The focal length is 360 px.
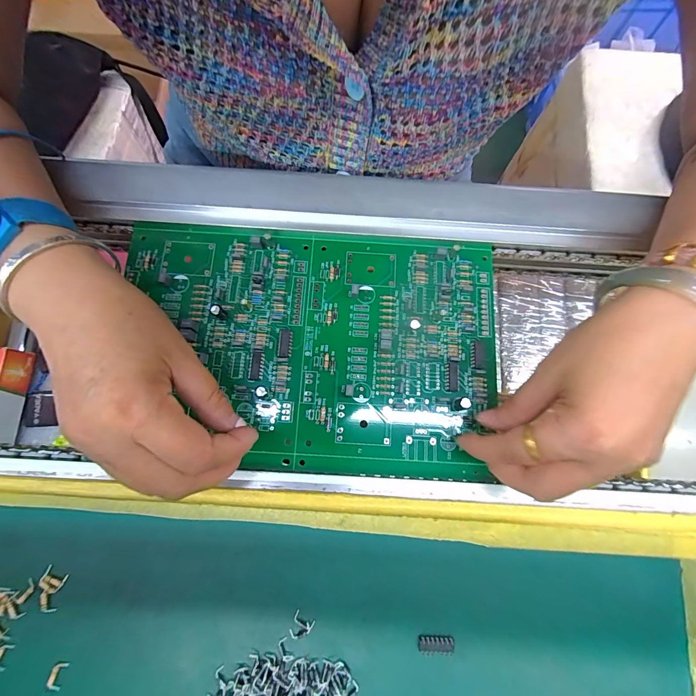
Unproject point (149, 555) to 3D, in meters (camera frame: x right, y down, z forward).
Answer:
(-0.112, 0.118, 0.202)

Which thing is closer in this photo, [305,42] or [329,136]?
[305,42]

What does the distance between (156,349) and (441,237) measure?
0.677 ft

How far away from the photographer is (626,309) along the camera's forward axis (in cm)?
17.3

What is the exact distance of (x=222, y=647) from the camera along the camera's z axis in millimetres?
195

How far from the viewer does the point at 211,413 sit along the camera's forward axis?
18.8cm

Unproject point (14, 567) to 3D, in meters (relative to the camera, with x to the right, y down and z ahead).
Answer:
(-0.186, 0.122, 0.198)

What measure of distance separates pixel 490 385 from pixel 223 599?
207 millimetres

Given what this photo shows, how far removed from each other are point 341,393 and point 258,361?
60 millimetres

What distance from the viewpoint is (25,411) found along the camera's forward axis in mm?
302

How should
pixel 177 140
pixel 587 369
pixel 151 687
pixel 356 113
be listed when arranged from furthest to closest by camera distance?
pixel 177 140, pixel 356 113, pixel 151 687, pixel 587 369

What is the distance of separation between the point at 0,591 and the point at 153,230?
0.773ft

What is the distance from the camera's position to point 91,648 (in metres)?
0.193

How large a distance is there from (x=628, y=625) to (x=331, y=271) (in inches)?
10.91

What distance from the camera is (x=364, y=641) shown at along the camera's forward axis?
7.72 inches

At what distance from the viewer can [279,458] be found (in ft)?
0.747

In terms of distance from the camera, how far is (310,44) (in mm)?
209

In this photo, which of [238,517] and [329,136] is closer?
[238,517]

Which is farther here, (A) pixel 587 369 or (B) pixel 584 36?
(B) pixel 584 36

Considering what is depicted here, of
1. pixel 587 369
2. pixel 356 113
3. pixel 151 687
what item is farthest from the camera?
pixel 356 113

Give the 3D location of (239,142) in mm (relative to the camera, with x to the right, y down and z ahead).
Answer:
(-89, -168, 293)

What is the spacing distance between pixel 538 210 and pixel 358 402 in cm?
19.2

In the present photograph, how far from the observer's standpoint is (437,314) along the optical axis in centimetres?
25.2
